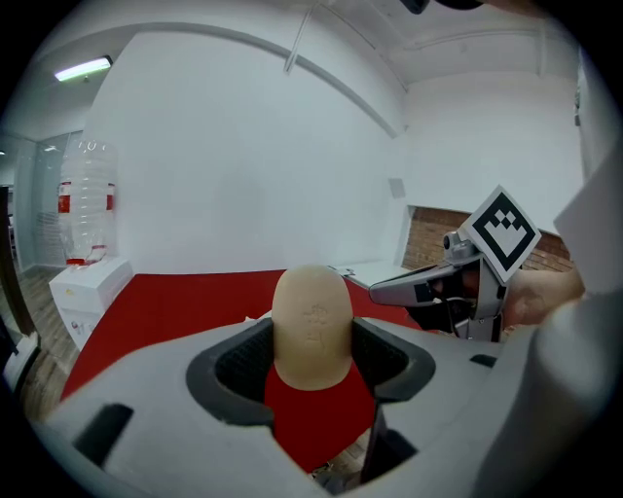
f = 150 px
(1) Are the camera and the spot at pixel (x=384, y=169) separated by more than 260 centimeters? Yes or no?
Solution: No.
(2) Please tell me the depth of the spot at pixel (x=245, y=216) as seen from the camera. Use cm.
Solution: 70.0
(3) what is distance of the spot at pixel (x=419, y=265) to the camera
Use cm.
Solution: 146.5
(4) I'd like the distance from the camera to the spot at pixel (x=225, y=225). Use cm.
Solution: 65.0
